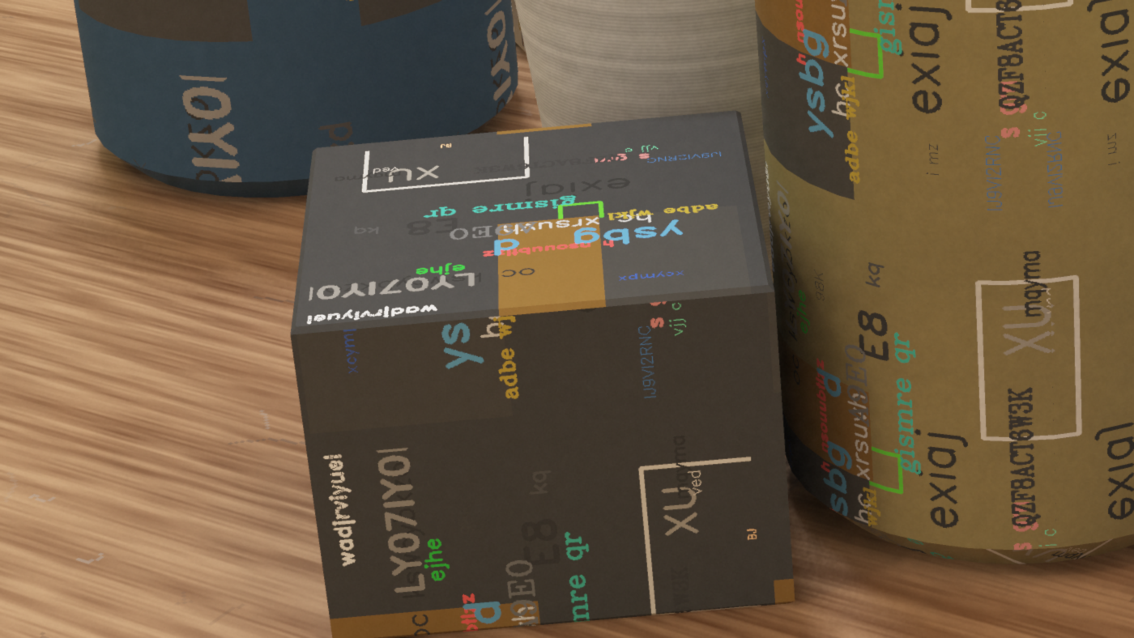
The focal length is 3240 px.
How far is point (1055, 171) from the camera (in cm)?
44.8
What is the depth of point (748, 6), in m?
0.527
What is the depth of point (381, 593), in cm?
47.5
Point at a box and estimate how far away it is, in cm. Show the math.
Pixel: (541, 378)
Endpoints: (299, 397), (778, 355)
Size in the image = sqrt((778 - 299)^2 + (397 - 355)^2) = 481 px
Physical size: about 6.8 cm
Depth = focal length * physical size / size in the image = 3240 * 6.8 / 481 = 45.8 cm
